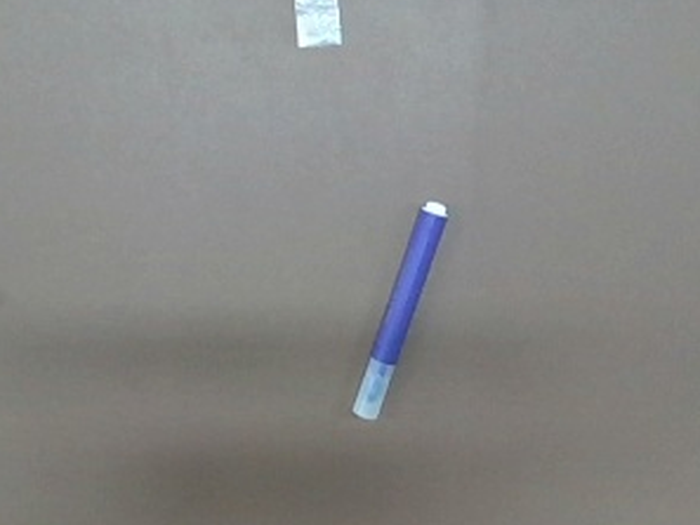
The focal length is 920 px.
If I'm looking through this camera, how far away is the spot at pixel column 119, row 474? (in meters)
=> 0.543 m.
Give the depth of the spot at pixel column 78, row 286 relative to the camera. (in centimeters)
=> 52.7 cm.
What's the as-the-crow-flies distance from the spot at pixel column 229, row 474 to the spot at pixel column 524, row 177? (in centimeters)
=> 24.8 cm.
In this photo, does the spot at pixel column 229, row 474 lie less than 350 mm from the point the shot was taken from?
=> No.
